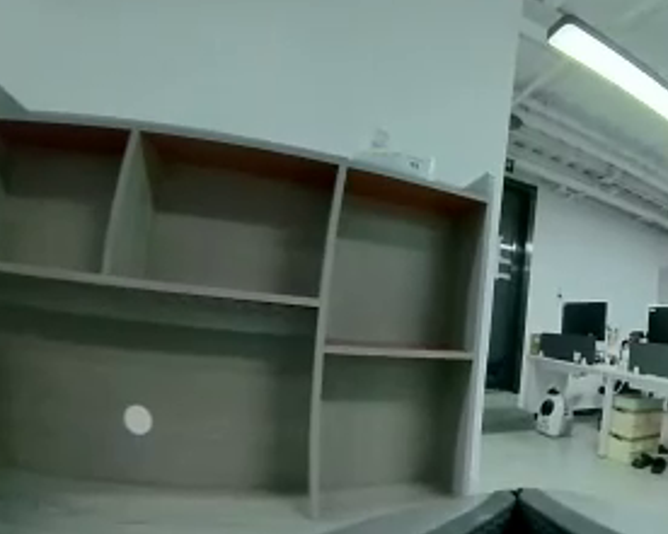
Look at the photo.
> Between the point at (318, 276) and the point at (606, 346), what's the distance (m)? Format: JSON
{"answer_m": 2.802}
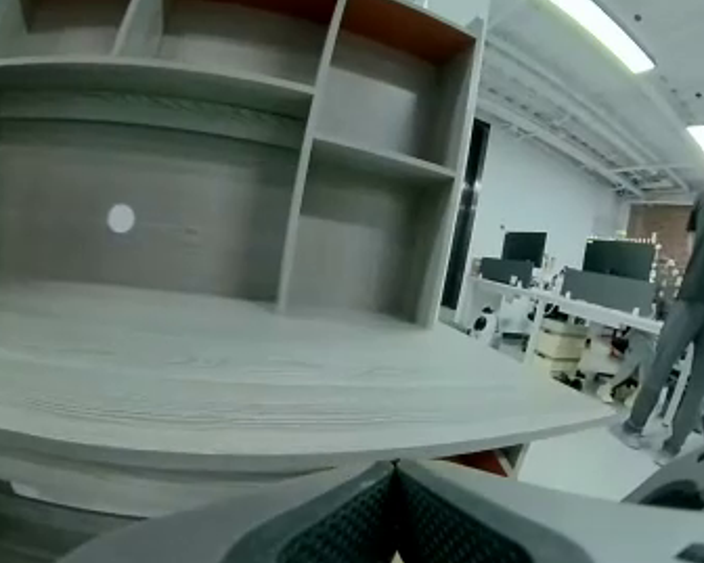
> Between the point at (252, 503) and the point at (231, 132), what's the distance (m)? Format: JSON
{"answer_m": 0.582}
